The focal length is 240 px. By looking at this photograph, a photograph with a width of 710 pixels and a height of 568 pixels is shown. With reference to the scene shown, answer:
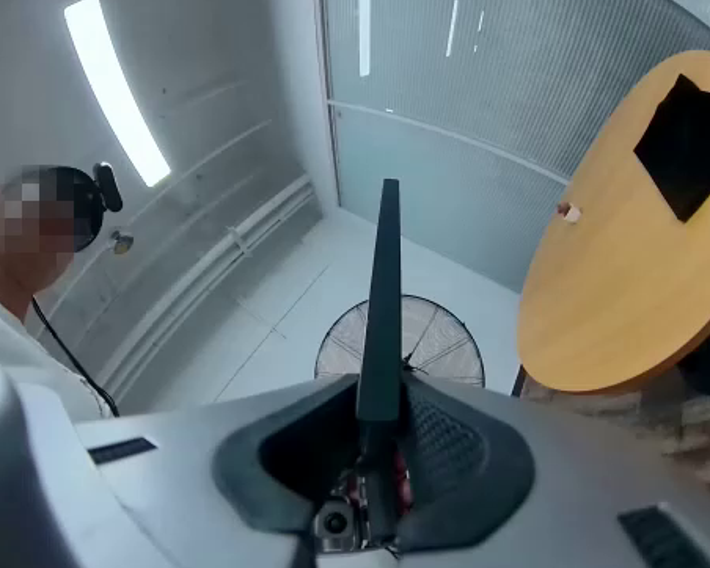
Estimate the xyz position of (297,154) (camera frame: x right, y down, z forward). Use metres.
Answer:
(-0.610, -1.313, 2.201)

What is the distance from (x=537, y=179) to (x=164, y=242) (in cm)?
328.7

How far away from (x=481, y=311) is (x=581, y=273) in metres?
1.540

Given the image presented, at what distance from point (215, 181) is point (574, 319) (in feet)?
10.015

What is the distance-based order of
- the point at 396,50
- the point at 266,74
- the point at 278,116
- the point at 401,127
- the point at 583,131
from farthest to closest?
the point at 278,116, the point at 266,74, the point at 401,127, the point at 396,50, the point at 583,131

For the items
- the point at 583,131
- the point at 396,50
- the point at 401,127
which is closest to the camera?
the point at 583,131

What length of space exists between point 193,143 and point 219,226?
0.954m

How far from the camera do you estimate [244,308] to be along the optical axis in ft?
7.496

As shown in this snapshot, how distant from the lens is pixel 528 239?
144.6 centimetres

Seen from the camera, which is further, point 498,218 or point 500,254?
point 500,254

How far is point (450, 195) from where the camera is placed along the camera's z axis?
1.599 meters

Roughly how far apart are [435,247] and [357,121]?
1.295 m

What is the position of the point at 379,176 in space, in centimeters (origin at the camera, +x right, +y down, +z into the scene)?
(19.8, -90.6, 186.5)

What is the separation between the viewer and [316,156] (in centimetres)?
206.6

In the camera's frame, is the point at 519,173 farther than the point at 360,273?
No

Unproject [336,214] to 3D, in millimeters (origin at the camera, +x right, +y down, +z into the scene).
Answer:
(-211, -783, 2600)

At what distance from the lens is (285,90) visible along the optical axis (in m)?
1.633

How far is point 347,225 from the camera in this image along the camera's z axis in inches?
103.12

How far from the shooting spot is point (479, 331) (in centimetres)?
184.9

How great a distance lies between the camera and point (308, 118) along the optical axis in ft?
5.733

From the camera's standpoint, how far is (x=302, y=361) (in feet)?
6.519

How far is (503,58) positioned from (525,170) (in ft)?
2.124
